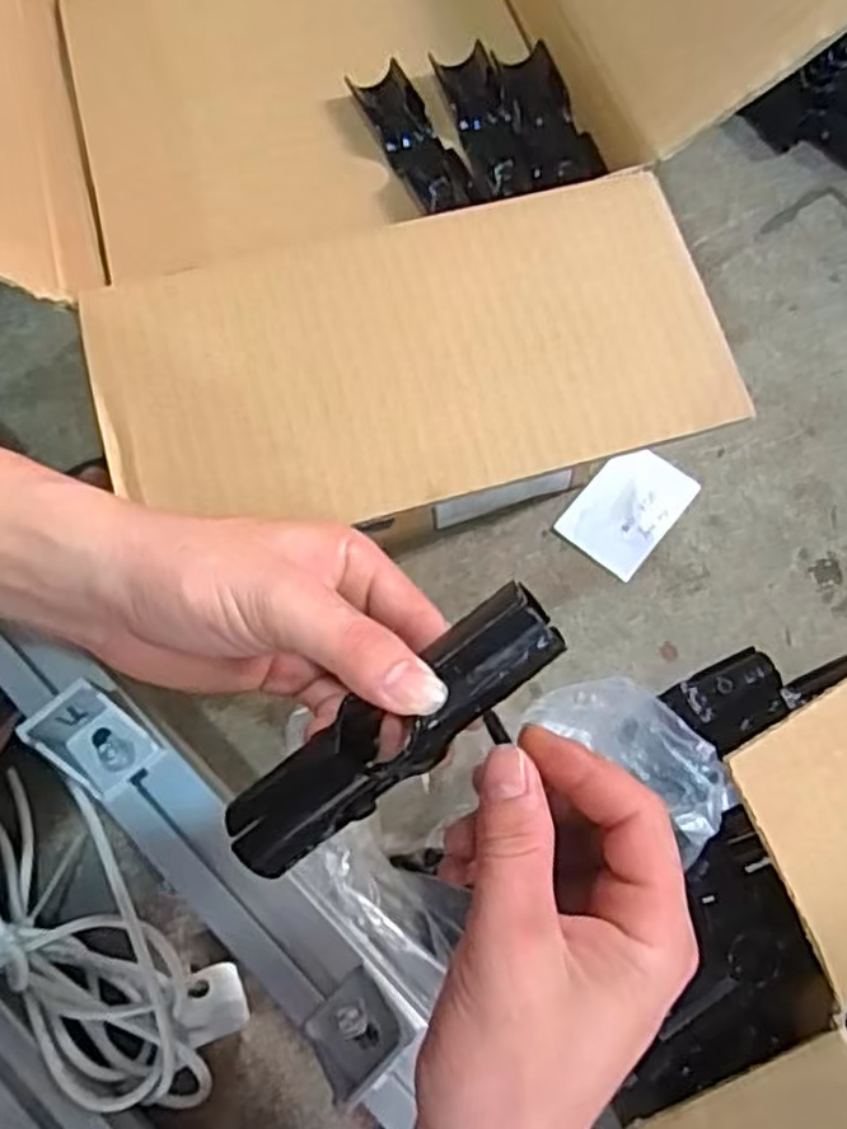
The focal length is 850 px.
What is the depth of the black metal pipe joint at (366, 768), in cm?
29.7
